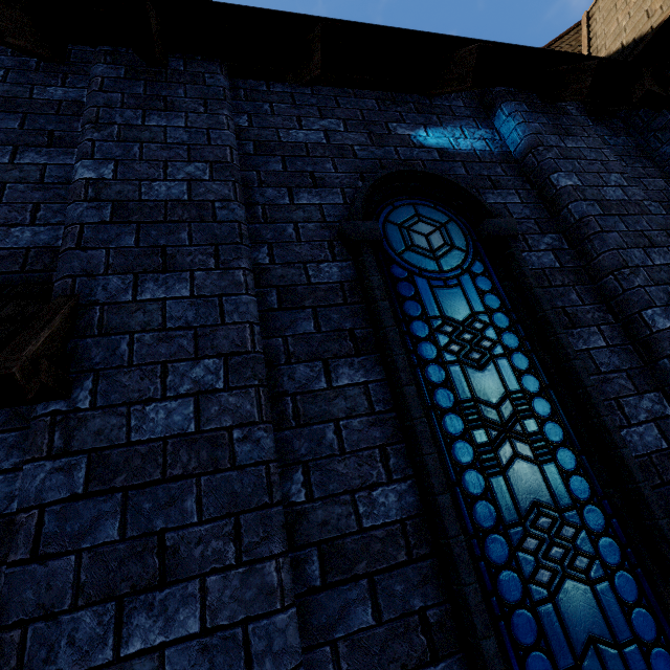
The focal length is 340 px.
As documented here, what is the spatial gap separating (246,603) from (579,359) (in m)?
2.42

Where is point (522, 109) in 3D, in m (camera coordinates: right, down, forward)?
(2.00, -2.41, 3.57)

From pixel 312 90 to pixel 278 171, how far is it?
4.26 ft

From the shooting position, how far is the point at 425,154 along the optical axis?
3.25m

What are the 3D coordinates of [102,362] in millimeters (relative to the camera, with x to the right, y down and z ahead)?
(-1124, 134, 1617)

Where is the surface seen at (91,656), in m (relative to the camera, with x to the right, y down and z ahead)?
(-0.85, 1.12, 1.17)

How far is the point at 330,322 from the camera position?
2199 mm

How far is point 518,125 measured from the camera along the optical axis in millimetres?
3461

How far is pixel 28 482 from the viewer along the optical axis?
1364 millimetres

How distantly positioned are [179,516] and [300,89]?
12.4 ft

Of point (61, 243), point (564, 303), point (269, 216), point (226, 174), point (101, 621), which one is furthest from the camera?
point (564, 303)

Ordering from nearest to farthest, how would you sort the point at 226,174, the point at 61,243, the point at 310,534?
the point at 310,534, the point at 61,243, the point at 226,174

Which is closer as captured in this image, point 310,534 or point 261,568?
point 261,568

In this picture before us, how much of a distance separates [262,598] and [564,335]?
7.93 ft

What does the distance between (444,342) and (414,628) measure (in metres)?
1.57

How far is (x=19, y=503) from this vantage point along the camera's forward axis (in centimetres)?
134

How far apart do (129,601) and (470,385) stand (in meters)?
2.03

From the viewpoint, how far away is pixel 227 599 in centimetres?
131

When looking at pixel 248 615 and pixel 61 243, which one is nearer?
pixel 248 615

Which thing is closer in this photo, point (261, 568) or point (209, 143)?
point (261, 568)

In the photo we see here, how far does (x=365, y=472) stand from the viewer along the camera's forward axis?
1.82m

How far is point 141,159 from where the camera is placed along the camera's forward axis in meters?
2.25

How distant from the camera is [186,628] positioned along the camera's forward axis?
125cm
